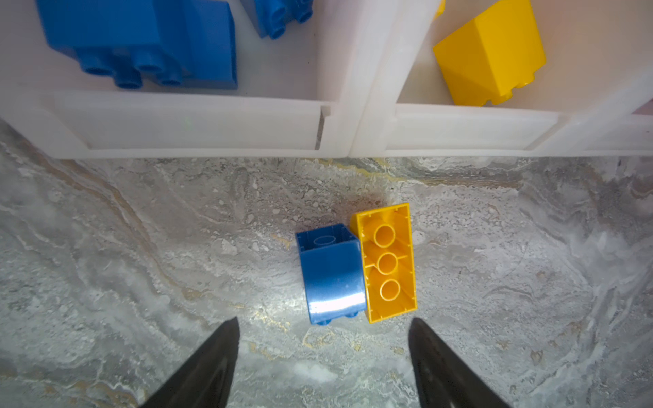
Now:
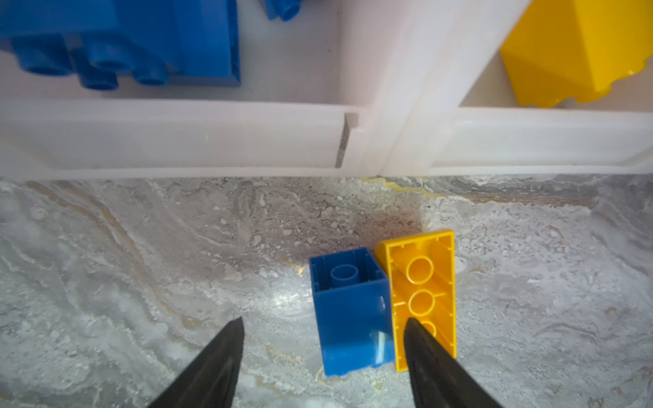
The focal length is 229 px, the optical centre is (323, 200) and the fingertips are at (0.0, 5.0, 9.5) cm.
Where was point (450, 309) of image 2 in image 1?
[410, 268]
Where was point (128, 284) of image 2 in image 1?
[134, 260]
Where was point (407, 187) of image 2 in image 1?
[374, 173]
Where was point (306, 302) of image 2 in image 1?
[293, 272]
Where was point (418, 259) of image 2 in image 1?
[382, 226]
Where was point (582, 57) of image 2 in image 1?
[488, 70]
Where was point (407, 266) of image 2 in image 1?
[374, 232]
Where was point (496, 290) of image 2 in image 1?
[450, 259]
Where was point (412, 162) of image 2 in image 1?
[371, 145]
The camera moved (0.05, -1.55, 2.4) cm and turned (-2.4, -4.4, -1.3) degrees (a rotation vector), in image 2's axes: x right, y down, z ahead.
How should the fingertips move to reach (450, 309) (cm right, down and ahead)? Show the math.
Same point in image 1: (410, 268)
Lens distortion: small
With the camera's turn undone = (410, 268) rotated by (2.4, 4.4, 1.3) degrees = (428, 262)
Shift in y = 262 − 309 = -47 px
Pixels from centre = 262 − 200 = 62 px
Depth = (focal length × move down − pixels from centre × move ahead) ÷ shift = (229 × (-1.55) − 62 × 2.4) ÷ (-47) = (-354.95 − 148.8) ÷ (-47) = -503.75 ÷ (-47) = 10.7 cm
Right of the camera ≈ 5.9 cm
Down from the camera ≈ 4.8 cm
From the fingertips = (right, down, depth) − fingertips = (5.9, 4.8, 10.7) − (0.0, 5.0, 9.5) = (5.9, -0.2, 1.2) cm
Is that point where the fingertips would close? no
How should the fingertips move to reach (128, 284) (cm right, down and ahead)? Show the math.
Same point in image 1: (134, 260)
Lens distortion: small
With the camera's turn undone = (134, 260) rotated by (2.4, 4.4, 1.3) degrees = (162, 243)
Shift in y = 243 − 284 = -41 px
Pixels from centre = 243 − 200 = 43 px
Depth = (focal length × move down − pixels from centre × move ahead) ÷ shift = (229 × (-1.55) − 43 × 2.4) ÷ (-41) = (-354.95 − 103.2) ÷ (-41) = -458.15 ÷ (-41) = 11.2 cm
Right of the camera ≈ -9.6 cm
Down from the camera ≈ 3.9 cm
From the fingertips = (right, down, depth) − fingertips = (-9.6, 3.9, 11.2) − (0.0, 5.0, 9.5) = (-9.6, -1.1, 1.7) cm
Is that point where the fingertips would close? no
